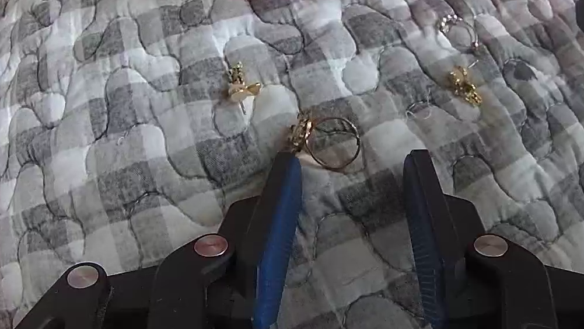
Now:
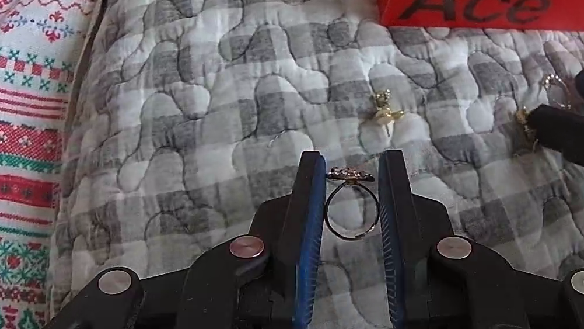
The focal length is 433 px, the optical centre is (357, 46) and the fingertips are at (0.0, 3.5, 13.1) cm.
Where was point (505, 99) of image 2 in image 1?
[393, 50]
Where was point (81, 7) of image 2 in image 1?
out of view
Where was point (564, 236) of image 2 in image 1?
[484, 201]
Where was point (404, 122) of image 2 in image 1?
[265, 96]
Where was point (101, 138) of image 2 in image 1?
out of view
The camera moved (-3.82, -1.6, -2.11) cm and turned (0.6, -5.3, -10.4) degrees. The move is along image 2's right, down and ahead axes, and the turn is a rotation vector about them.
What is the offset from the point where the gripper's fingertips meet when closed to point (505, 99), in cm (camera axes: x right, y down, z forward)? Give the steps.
Match in image 1: (393, 50)
Lens distortion: too large to triangulate
Depth by eye ≈ 17.9 cm
Right of the camera ≈ 6.4 cm
Down from the camera ≈ 2.3 cm
From the fingertips = (right, down, depth) - fingertips = (6.4, 2.3, 17.9) - (0.0, 3.5, 13.1) = (6.4, -1.2, 4.8) cm
Is that point where the fingertips would close? no
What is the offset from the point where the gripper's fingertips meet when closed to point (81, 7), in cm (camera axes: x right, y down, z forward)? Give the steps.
Match in image 1: out of view, so can't triangulate
Depth by eye ≈ 21.2 cm
Right of the camera ≈ -15.9 cm
Down from the camera ≈ -2.2 cm
From the fingertips = (right, down, depth) - fingertips = (-15.9, -2.2, 21.2) - (0.0, 3.5, 13.1) = (-15.9, -5.7, 8.1) cm
Is that point where the fingertips would close? no
